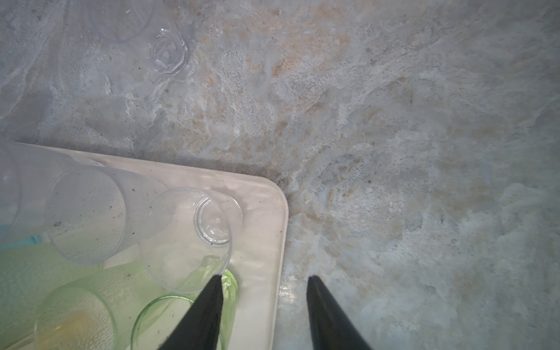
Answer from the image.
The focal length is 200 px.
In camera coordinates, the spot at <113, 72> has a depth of 25.0 centimeters.
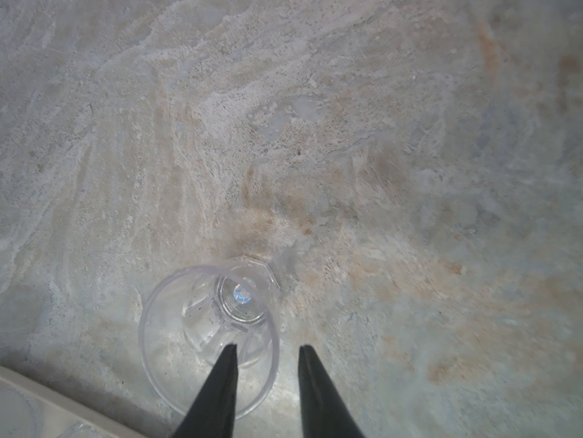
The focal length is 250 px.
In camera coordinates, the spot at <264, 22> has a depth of 16.9 centimeters.
